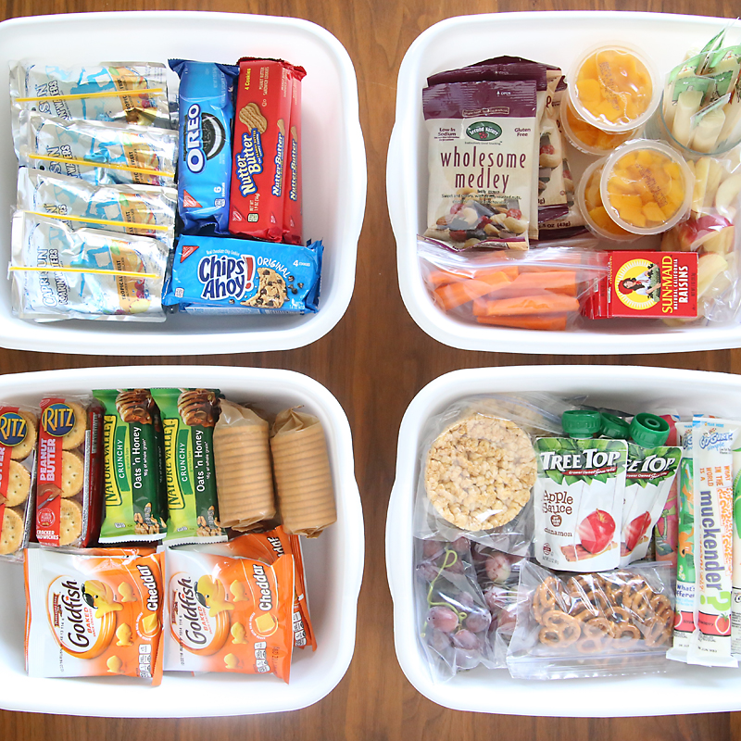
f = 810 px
As the crow flies, the blue oreo packaging seen at <205, 144> to the bag of pretzels seen at <592, 622> is 24 in.
The depth of the bag of pretzels seen at <592, 622> is 30 in.
The blue oreo packaging seen at <205, 144> sits 31 in from the camera.
The distance from the camera to the snack packaging seen at <684, 548> comes out to 31 in.
Relative to the camera, pixel <220, 223> sits at a depth of 31 in.
